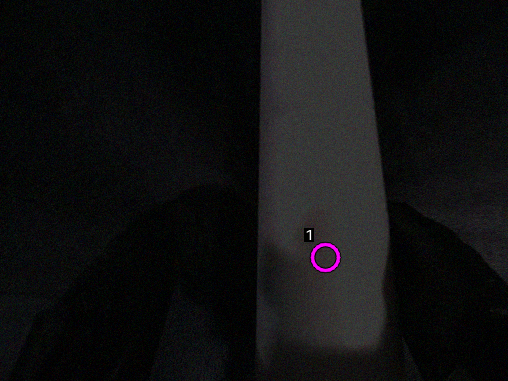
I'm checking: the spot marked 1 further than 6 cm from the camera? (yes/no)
Yes
